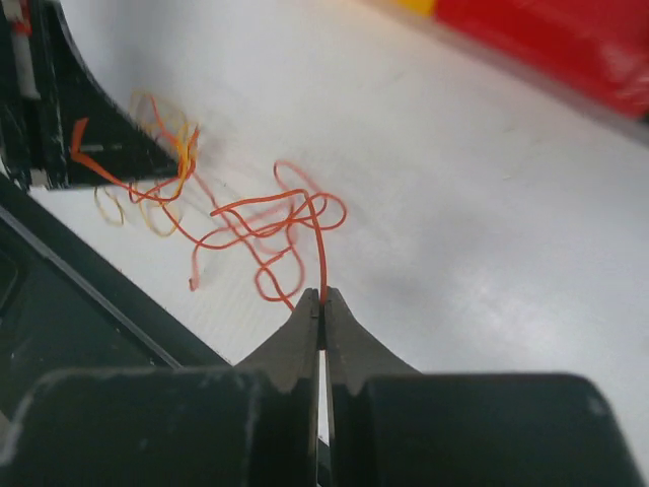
Q: Tell me how much more distant pixel (164, 244) is than pixel (597, 228). Answer in cm.
A: 7.1
Q: Tell me how much more distant pixel (220, 283) is than pixel (451, 149). Answer in cm.
A: 3.8
Q: Tell me how much more distant pixel (285, 43) is than pixel (593, 162). Answer in cm.
A: 4.8
